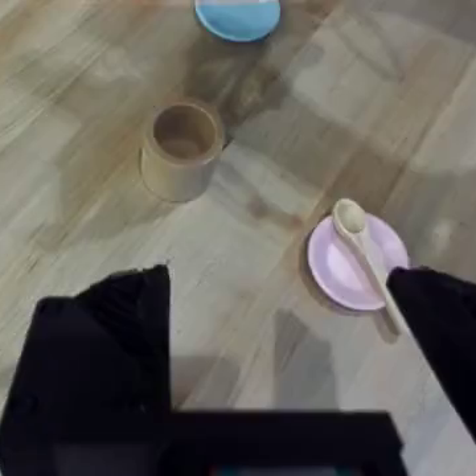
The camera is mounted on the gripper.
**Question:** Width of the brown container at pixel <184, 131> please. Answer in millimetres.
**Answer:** 55 mm

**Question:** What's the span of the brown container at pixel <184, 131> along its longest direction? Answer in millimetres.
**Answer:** 77 mm

